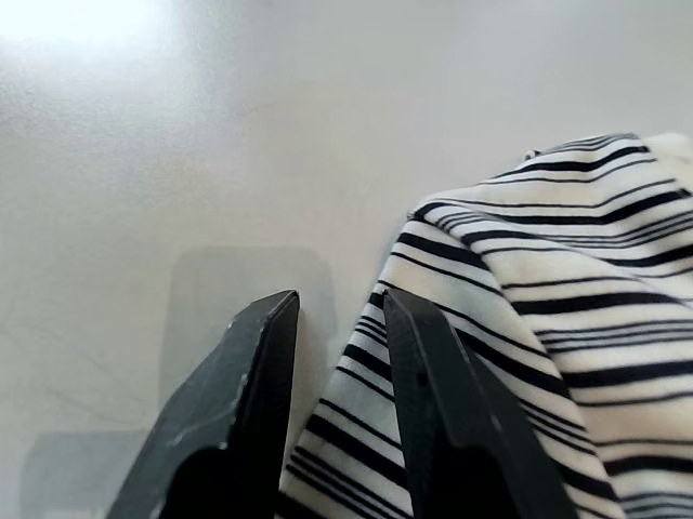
Prompt: I want to know how far the striped cloth near (521, 324) is from the camera. Tell me briefly.
Response: Looks like 0.098 meters.

Prompt: quick check: point (90, 181) or point (582, 449) closer to cam? Tell me briefly.
Response: Should be point (582, 449).

Prompt: I'm wondering how far the striped cloth near (521, 324) is from point (528, 210). Tell me briefly.
Response: Around 0.048 meters.

Prompt: Estimate the camera's range to point (528, 210). Tell me briefly.
Response: Close to 0.122 meters.

Prompt: I need to know: is point (247, 83) over 0.3 meters from the camera?
Response: No.

Prompt: Point (117, 462) or point (262, 208), farther from camera? Tell me briefly.
Response: It would be point (262, 208).

Prompt: Work out how far point (49, 447) is from the camera's viewpoint. Tell me briefly.
Response: Looks like 0.082 meters.

Prompt: Taking depth into account, what's the distance between point (582, 449) and point (90, 181)? Tell me briefly.
Response: That's roughly 0.169 meters.

